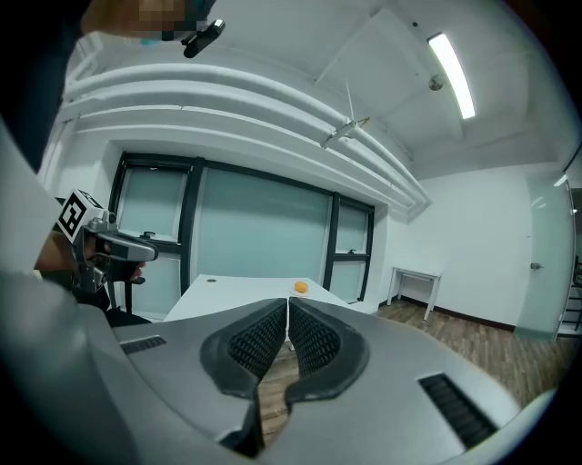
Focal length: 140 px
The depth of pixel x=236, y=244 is 1.4 m.
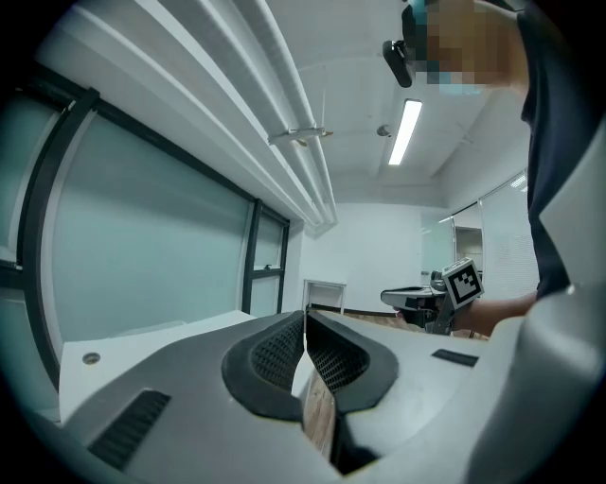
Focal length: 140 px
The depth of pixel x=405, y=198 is 2.9 m.
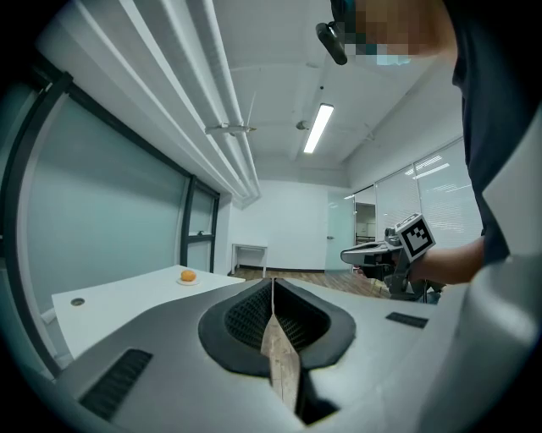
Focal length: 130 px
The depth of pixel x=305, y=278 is 2.9 m.
